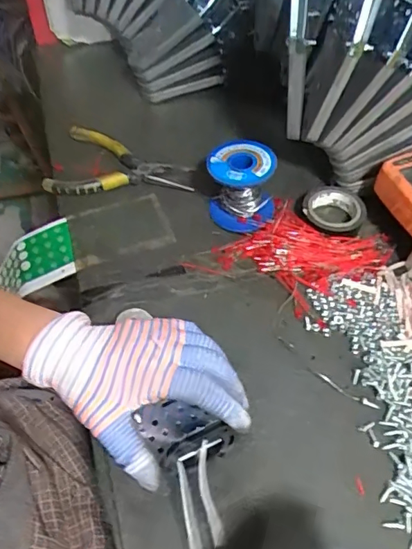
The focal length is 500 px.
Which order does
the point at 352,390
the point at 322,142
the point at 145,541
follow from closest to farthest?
1. the point at 145,541
2. the point at 352,390
3. the point at 322,142

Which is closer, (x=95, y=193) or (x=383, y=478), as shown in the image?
(x=383, y=478)

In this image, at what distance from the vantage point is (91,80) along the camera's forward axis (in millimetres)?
689

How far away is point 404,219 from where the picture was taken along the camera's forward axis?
0.456 metres

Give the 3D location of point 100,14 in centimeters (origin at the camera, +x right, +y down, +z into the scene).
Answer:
(-12.0, -29.4, 58.1)

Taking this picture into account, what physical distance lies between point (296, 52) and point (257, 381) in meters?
0.256

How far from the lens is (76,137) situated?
0.557 metres

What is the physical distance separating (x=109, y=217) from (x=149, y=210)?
41mm

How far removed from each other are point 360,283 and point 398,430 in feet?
0.443

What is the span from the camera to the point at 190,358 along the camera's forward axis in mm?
354

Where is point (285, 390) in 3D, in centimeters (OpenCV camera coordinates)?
(6.3, 9.2, 39.8)

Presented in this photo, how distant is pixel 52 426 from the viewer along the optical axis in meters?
0.497

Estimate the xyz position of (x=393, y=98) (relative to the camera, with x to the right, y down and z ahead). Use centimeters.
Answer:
(16.1, -15.1, 43.8)

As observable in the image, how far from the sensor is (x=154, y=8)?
0.580 metres

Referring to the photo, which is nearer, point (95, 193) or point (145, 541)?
point (145, 541)

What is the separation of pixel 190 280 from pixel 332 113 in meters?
0.194

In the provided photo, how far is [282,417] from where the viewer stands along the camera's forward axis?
0.387 metres

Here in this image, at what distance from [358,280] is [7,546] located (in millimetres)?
354

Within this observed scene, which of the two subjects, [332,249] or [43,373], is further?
[332,249]

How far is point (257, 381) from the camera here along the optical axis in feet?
1.320

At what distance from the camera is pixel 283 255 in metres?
0.468

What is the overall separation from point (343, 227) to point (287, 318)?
0.111 meters

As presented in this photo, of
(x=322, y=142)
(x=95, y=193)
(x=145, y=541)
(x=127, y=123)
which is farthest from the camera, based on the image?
(x=127, y=123)
